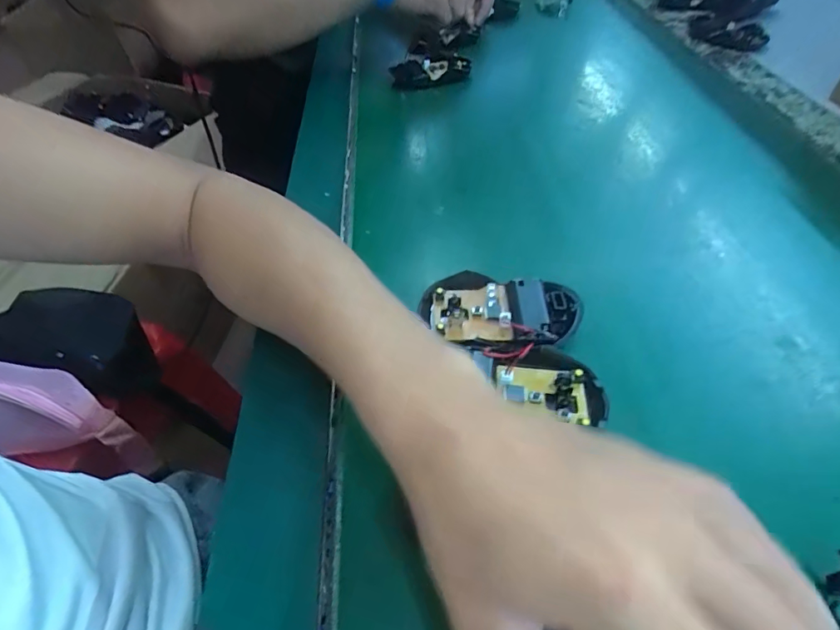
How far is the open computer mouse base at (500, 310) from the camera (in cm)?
29.1
